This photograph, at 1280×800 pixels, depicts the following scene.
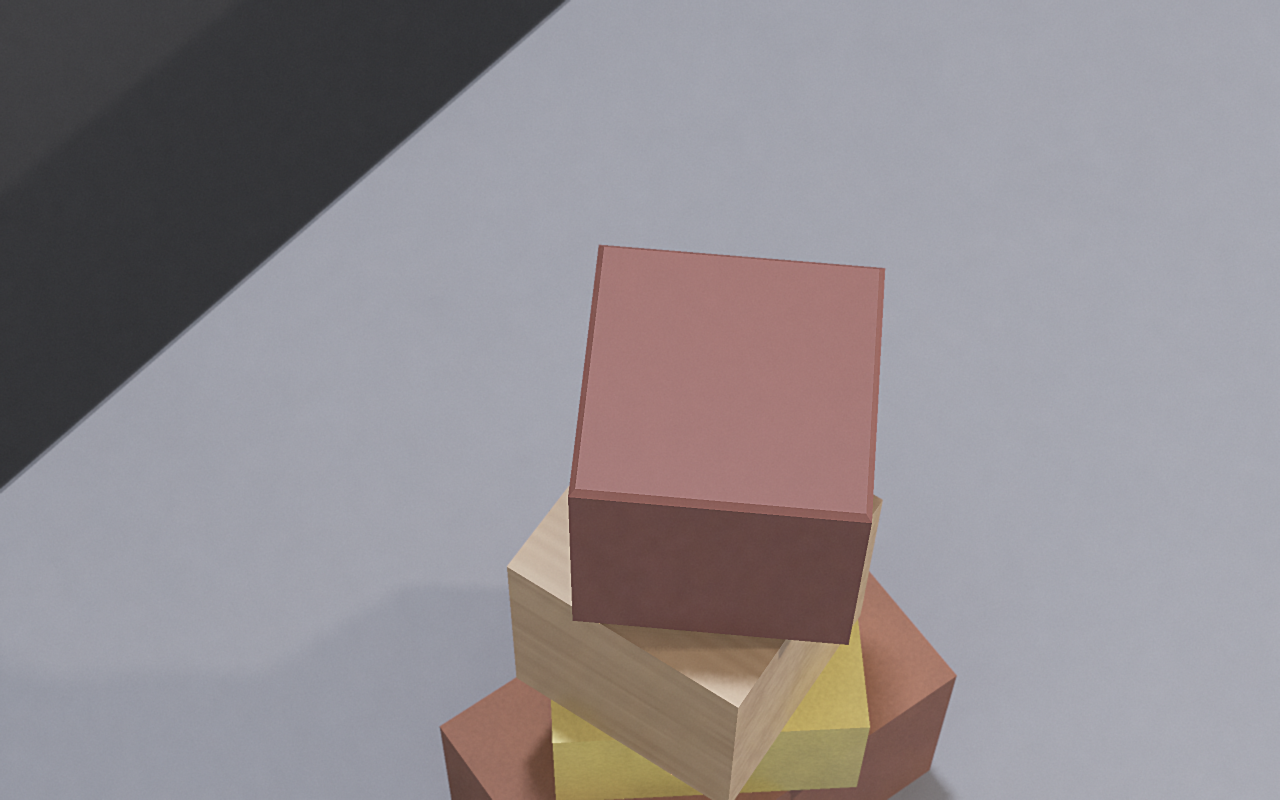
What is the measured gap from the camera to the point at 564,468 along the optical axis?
1.713 ft

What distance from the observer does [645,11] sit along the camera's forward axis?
0.583 meters

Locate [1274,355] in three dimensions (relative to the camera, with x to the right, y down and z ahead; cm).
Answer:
(13.6, -1.0, 53.7)

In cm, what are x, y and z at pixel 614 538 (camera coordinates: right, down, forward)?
(-0.4, 1.9, 35.3)

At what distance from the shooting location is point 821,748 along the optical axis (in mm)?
423

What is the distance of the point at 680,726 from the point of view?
392 millimetres

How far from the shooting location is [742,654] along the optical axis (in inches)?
14.82

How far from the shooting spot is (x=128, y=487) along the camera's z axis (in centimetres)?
51.9

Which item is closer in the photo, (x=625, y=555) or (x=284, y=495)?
(x=625, y=555)

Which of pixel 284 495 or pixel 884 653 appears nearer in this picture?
pixel 884 653

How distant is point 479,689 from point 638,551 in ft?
0.489

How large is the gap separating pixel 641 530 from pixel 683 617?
0.092ft

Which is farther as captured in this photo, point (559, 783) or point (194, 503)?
point (194, 503)

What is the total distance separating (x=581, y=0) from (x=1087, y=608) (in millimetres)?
187

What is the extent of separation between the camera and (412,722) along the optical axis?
493 millimetres

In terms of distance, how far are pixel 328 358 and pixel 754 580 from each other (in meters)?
0.196

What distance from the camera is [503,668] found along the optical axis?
0.499 metres
